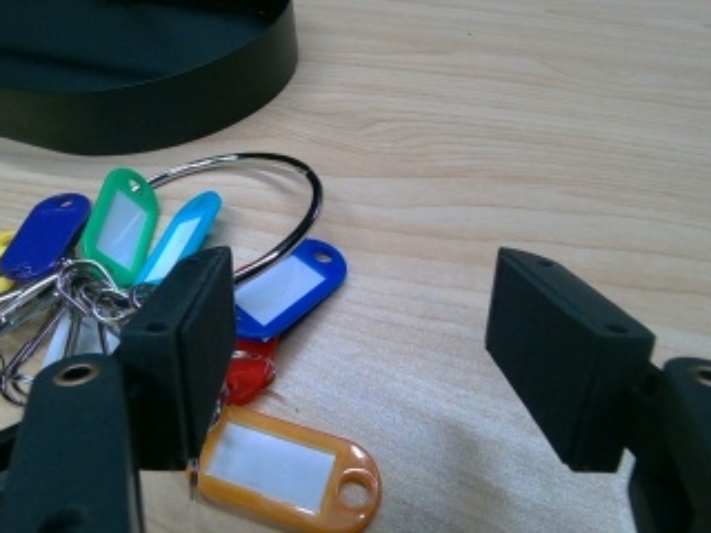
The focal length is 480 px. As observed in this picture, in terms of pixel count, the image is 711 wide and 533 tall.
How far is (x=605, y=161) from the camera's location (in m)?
0.188

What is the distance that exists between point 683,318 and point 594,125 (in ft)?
0.314

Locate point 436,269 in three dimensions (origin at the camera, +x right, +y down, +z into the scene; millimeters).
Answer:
(25, 1, 154)

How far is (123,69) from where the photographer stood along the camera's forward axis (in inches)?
9.68

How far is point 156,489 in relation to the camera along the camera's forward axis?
0.364 feet

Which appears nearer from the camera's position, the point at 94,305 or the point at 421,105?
the point at 94,305

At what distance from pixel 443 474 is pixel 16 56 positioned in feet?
1.026

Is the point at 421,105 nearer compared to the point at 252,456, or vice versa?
the point at 252,456

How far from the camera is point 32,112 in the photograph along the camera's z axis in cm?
18.9

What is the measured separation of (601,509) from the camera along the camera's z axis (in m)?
0.108

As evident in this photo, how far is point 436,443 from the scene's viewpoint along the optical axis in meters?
0.118

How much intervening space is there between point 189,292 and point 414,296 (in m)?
0.082

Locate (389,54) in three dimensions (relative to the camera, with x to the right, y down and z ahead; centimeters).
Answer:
(1.7, -10.9, 24.9)

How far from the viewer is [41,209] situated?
0.171m

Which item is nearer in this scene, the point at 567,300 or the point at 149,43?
the point at 567,300

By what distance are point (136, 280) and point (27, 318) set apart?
3.3cm

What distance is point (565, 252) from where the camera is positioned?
158mm

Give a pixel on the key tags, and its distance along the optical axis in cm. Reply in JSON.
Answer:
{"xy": [118, 227], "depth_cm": 15.3}
